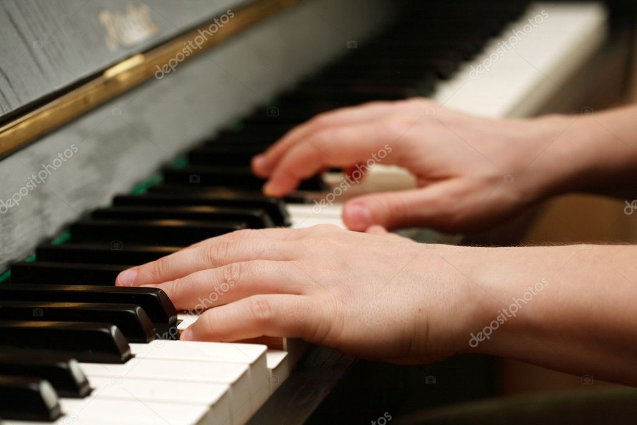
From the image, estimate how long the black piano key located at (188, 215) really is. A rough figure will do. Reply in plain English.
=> 0.09 m or so.
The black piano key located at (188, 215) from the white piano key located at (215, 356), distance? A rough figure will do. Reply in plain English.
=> Approximately 0.13 m.
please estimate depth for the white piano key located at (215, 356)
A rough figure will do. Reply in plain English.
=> Somewhere near 0.43 m.
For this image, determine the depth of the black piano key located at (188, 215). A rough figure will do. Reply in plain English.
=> 0.54 m.
